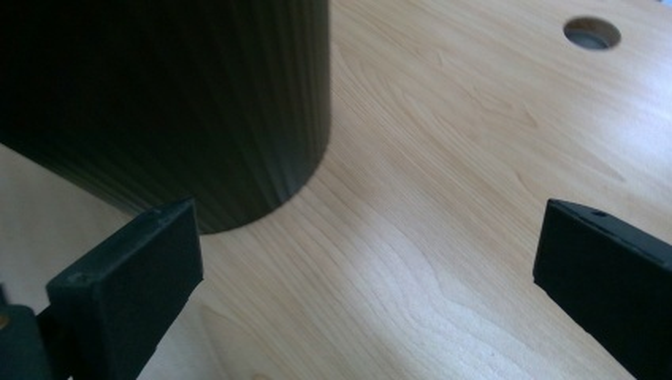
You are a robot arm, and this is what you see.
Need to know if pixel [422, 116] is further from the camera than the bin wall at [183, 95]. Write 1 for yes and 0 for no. 1
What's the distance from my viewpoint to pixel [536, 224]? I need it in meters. The depth is 0.242 meters.
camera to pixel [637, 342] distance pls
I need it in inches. Its depth is about 2.5 inches.
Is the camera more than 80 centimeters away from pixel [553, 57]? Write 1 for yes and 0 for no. 0
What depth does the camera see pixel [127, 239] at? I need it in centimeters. Close to 6.6 centimeters.
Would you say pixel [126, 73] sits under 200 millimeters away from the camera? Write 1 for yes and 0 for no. 1
